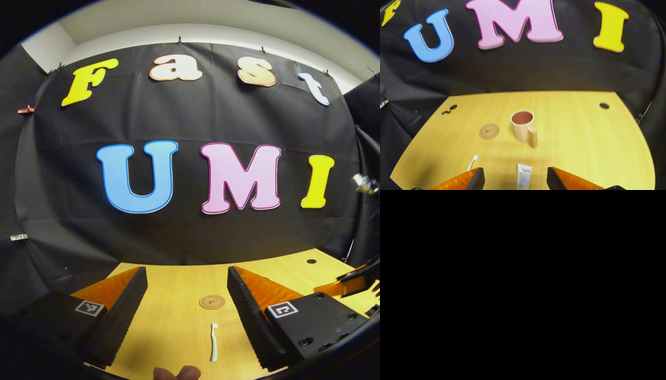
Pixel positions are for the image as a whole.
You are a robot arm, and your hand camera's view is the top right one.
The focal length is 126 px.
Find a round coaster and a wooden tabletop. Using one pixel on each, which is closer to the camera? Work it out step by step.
Round coaster: pixel (489, 131), depth ≈ 51.9 cm
Wooden tabletop: pixel (583, 153), depth ≈ 34.9 cm
Depths: 34.9 < 51.9
Closer to the camera: wooden tabletop
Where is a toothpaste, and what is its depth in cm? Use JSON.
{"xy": [523, 186], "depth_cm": 30.6}
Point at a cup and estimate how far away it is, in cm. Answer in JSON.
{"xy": [523, 125], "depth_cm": 39.0}
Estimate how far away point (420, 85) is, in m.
0.699
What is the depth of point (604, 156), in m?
0.315
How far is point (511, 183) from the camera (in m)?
0.320
